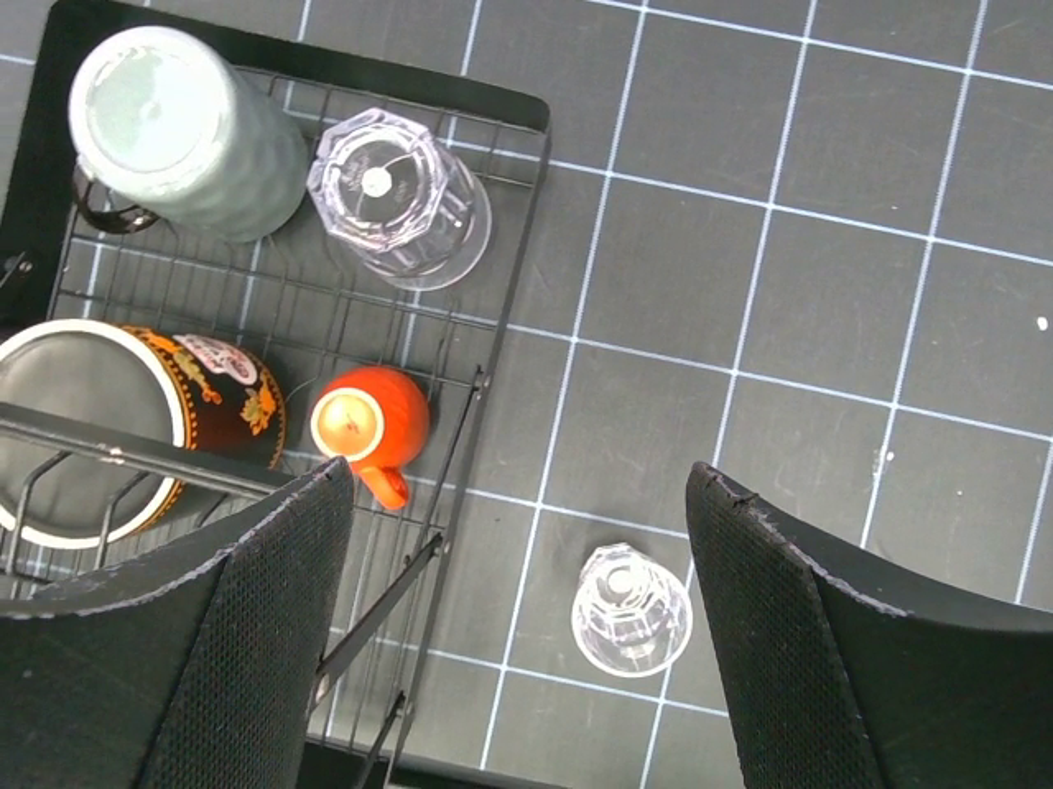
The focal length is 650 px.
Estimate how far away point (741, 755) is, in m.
0.109
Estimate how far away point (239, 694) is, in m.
0.090
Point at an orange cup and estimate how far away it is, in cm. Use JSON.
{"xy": [371, 419], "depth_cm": 33.2}
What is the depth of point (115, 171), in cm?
30.3
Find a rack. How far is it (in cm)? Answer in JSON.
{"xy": [290, 296], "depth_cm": 41.5}
